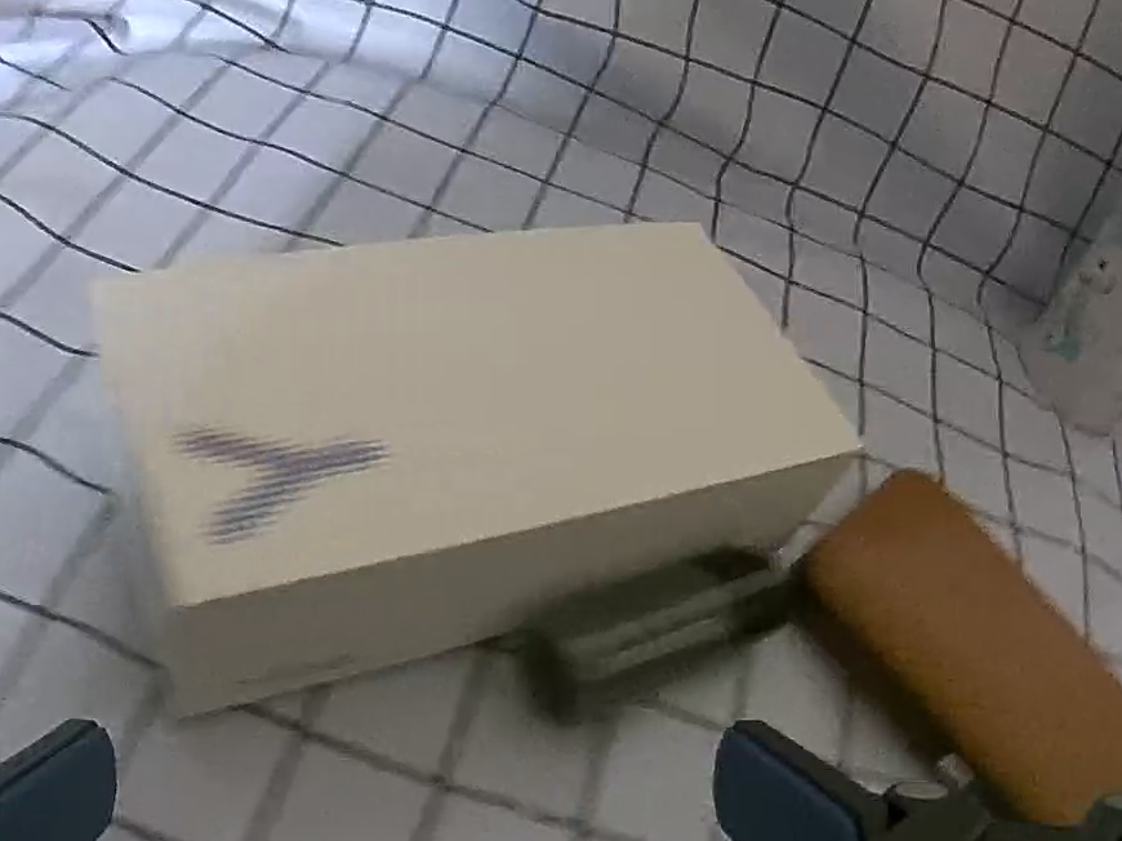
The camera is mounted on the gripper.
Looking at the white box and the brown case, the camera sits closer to the white box.
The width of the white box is 9.9 cm.
